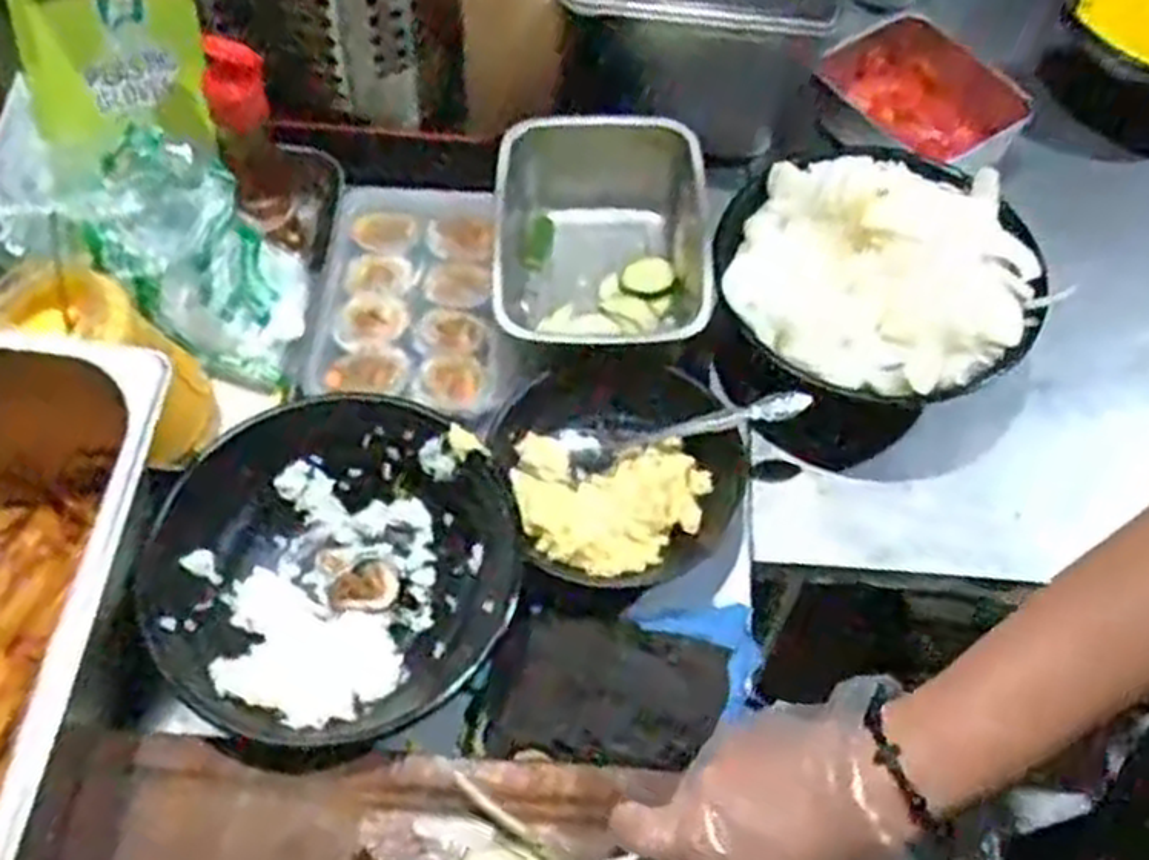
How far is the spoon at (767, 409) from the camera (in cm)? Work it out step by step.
Edges: (564, 447), (813, 404)
Physical span parallel to the image plane: about 14.6 cm
Apparent span = sqrt((813 - 564)^2 + (447 - 404)^2) = 253 px
Focal length: about 1080 px
Depth = focal length * physical span / apparent span = 1080 * 14.6 / 253 = 62.3 cm
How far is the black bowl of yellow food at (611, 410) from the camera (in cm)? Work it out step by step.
Edges: (485, 441), (746, 443)
Physical span parallel to the image plane: about 15.2 cm
Apparent span = sqrt((746 - 485)^2 + (443 - 441)^2) = 261 px
Depth = focal length * physical span / apparent span = 1080 * 15.2 / 261 = 62.9 cm
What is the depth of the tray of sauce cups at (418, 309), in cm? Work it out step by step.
Edges: (477, 193), (477, 431)
Physical span parallel to the image plane: about 15.7 cm
Apparent span = 431 - 193 = 238 px
Depth = focal length * physical span / apparent span = 1080 * 15.7 / 238 = 71.2 cm
